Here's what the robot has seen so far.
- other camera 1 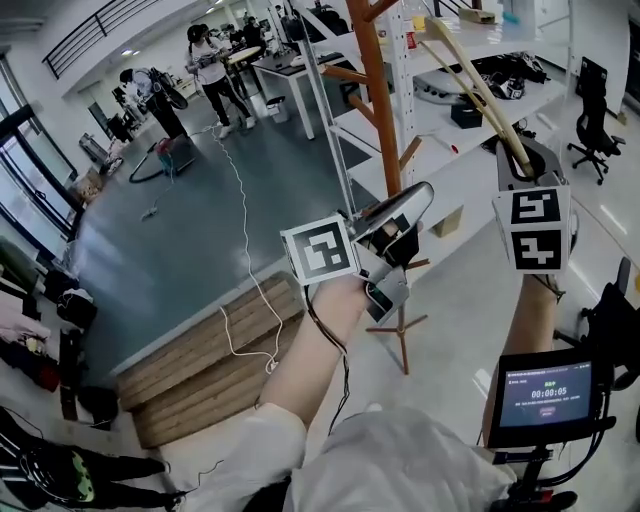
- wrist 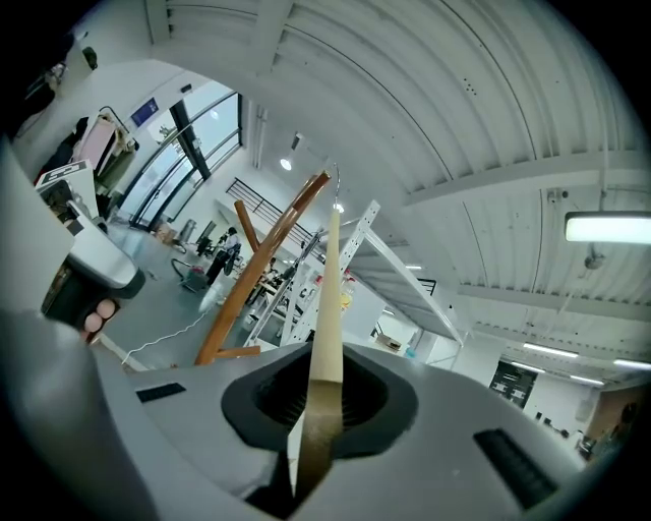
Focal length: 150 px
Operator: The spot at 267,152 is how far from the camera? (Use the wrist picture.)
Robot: 16.0 feet
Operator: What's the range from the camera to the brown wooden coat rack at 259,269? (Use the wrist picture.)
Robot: 0.8 feet
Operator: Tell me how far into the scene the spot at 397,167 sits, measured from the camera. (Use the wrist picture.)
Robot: 3.9 feet
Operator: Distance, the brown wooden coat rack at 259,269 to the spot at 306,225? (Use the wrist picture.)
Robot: 21.1 feet
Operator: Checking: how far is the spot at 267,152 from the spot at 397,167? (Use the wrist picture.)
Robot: 18.7 feet
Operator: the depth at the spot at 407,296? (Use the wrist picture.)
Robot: 3.4 feet
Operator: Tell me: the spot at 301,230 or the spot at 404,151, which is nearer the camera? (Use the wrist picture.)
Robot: the spot at 404,151
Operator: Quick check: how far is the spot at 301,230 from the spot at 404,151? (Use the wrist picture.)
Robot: 18.8 feet
